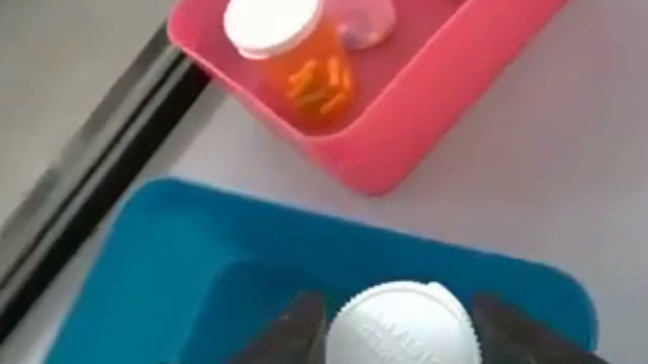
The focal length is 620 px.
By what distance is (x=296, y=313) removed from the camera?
0.314ft

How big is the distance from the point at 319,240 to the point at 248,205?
3.0 cm

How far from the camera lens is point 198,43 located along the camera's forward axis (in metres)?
0.299

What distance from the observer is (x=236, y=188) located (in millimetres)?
322

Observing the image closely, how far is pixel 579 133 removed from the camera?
0.884ft

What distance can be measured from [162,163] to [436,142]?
0.154 meters

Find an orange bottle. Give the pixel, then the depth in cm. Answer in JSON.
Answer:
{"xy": [284, 31], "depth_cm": 26.6}

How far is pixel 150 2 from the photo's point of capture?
1.753 metres

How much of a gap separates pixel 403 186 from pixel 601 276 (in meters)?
0.094

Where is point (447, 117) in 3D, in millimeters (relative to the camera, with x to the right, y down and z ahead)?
(56, -29, 281)

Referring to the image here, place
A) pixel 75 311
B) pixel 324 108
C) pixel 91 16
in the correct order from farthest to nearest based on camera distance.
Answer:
pixel 91 16 > pixel 324 108 > pixel 75 311

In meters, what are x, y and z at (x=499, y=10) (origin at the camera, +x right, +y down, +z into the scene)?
(0.073, -0.071, 0.258)

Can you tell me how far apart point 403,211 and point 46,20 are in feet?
6.169

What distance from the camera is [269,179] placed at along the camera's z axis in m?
0.318

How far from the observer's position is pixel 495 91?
11.58 inches

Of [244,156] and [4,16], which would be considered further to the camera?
[4,16]

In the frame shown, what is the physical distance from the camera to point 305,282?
282 mm

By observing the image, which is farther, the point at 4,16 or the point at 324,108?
the point at 4,16
